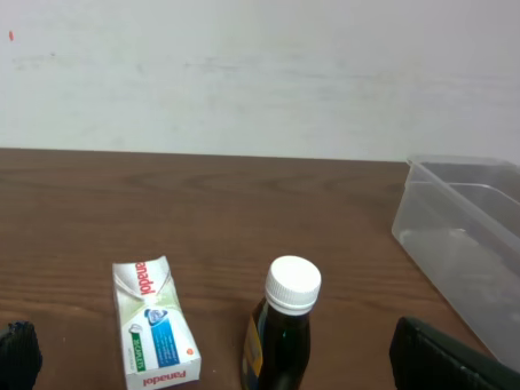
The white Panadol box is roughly 47 millimeters across.
